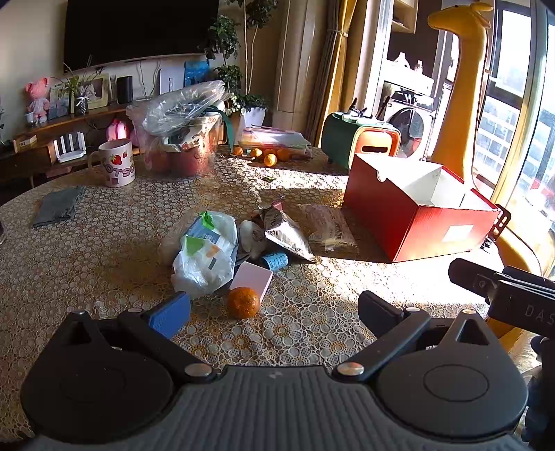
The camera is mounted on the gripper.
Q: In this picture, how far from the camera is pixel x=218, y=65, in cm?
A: 163.4 centimetres
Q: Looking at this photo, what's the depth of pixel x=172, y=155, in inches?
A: 20.6 inches
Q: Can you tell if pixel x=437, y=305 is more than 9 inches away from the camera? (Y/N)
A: Y
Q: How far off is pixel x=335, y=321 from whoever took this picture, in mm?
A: 293 millimetres
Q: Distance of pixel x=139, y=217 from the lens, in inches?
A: 16.7 inches
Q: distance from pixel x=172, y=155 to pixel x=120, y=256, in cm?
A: 27.4 centimetres
